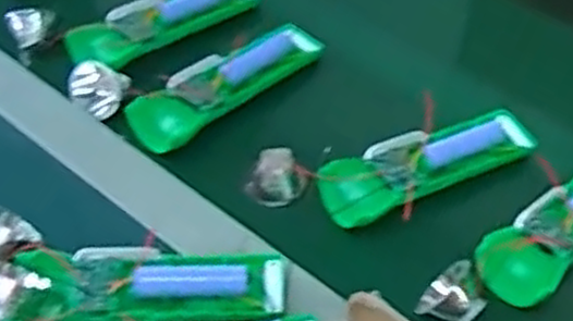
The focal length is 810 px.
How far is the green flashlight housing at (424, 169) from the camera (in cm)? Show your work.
Endpoints: (322, 204), (526, 129)
Real size: about 15.8 cm
Size in the image = sqrt((526 - 322)^2 + (204 - 129)^2) = 217 px
Distance = focal length * real size / size in the image = 810 * 15.8 / 217 = 59.0 cm
